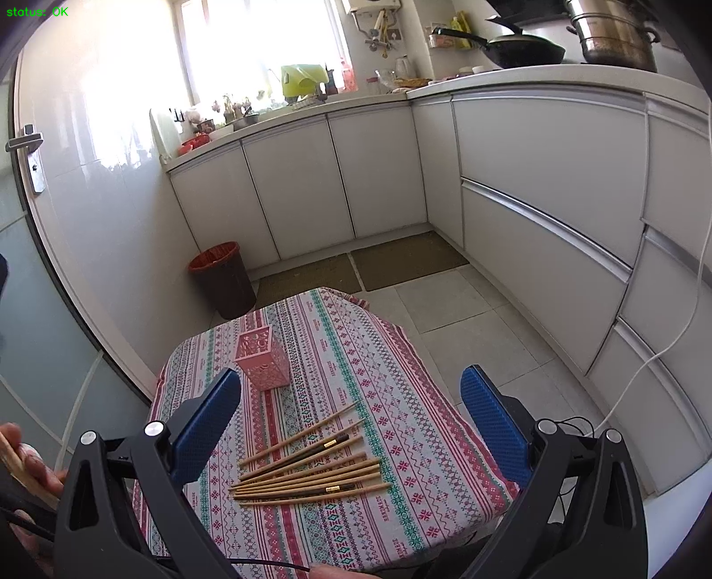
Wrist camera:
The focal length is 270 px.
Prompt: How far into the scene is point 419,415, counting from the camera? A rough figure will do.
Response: around 16 in

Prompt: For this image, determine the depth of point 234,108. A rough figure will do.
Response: around 53 in

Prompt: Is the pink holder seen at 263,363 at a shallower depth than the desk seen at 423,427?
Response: no

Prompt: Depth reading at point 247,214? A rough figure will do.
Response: around 48 in

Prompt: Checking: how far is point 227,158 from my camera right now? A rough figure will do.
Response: around 41 in

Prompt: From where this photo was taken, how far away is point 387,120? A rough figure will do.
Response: around 43 in

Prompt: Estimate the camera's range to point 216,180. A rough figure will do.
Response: around 43 in

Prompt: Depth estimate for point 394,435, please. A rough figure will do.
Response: around 15 in

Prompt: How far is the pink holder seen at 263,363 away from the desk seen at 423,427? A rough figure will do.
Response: around 12 in

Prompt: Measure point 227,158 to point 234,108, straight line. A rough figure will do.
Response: around 27 in

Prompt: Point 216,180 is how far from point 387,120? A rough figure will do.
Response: around 33 in

